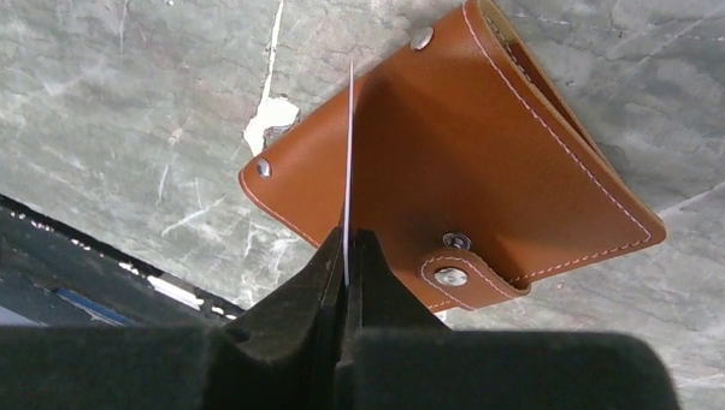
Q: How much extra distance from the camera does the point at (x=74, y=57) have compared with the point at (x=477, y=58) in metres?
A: Roughly 0.067 m
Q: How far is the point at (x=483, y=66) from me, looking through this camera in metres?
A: Roughly 0.113 m
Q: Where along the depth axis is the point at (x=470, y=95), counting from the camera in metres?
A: Roughly 0.119 m
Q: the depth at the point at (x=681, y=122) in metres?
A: Roughly 0.123 m
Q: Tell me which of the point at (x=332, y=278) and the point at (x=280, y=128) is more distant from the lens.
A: The point at (x=280, y=128)
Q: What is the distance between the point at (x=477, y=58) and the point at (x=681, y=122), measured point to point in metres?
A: Roughly 0.054 m
